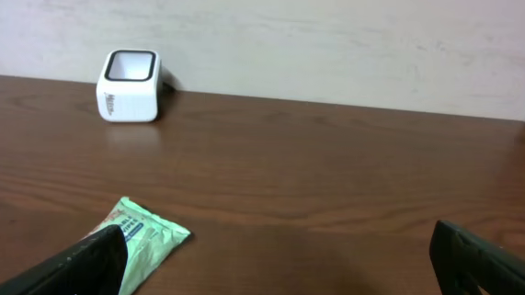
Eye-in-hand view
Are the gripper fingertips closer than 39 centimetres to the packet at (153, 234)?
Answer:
Yes.
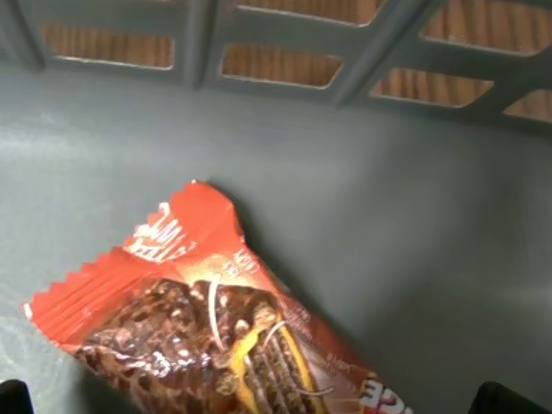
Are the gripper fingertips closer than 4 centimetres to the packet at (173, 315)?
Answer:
Yes.
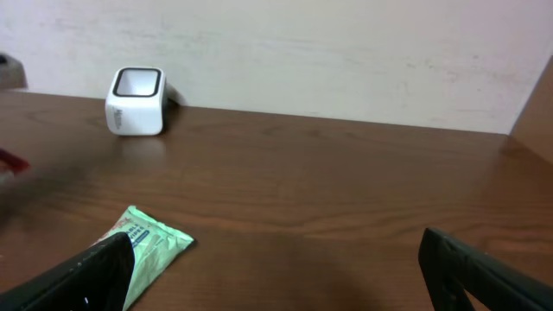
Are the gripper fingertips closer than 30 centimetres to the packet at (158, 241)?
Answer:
Yes.
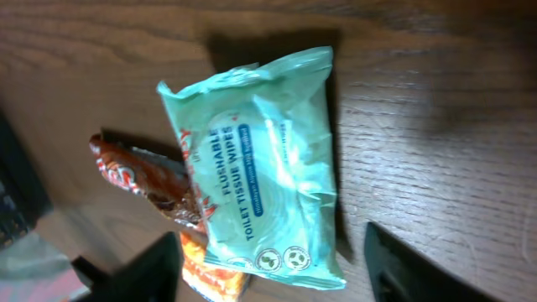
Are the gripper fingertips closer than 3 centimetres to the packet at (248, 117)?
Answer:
No.
